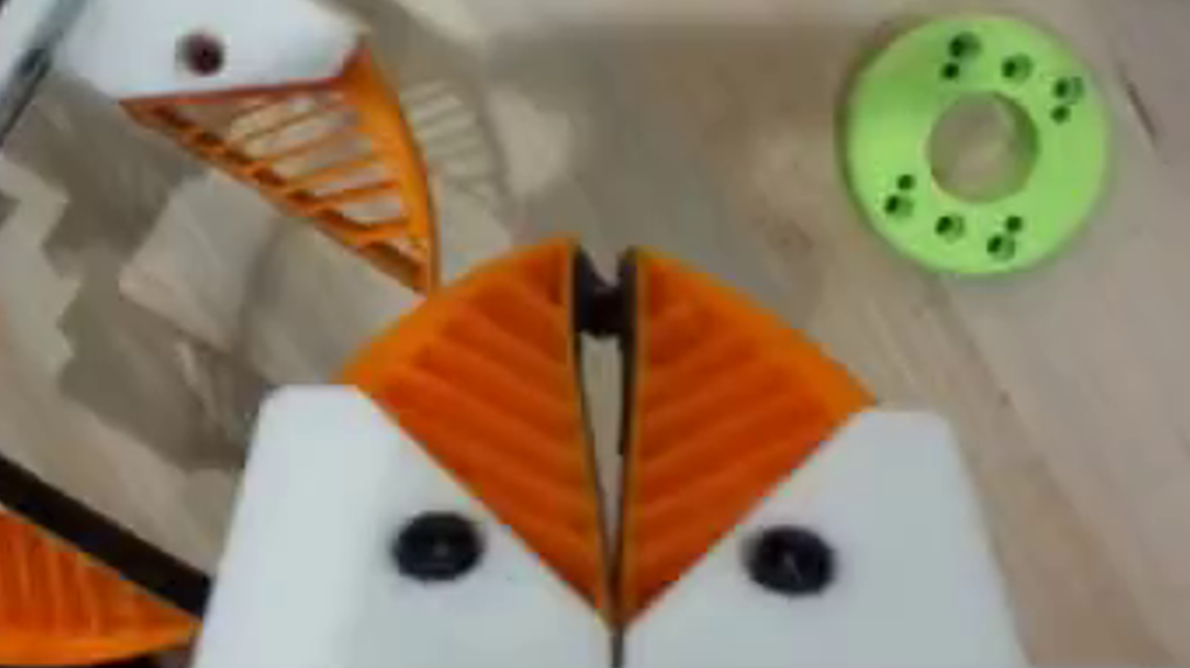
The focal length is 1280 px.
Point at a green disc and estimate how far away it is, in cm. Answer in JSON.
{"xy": [974, 61], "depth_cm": 42.5}
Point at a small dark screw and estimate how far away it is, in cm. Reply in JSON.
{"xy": [439, 543], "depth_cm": 14.3}
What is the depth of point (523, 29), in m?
0.441
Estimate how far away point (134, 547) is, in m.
0.300
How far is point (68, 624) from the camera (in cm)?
28.8
